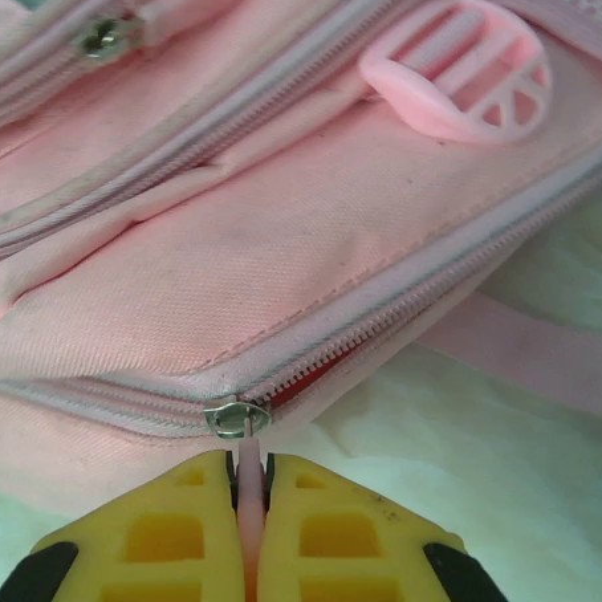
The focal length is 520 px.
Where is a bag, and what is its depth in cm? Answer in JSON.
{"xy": [137, 223], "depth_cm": 12.3}
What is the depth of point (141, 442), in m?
0.12
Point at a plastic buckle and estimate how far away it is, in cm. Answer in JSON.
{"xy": [460, 68], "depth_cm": 12.1}
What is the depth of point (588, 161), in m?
0.12
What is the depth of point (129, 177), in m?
0.12
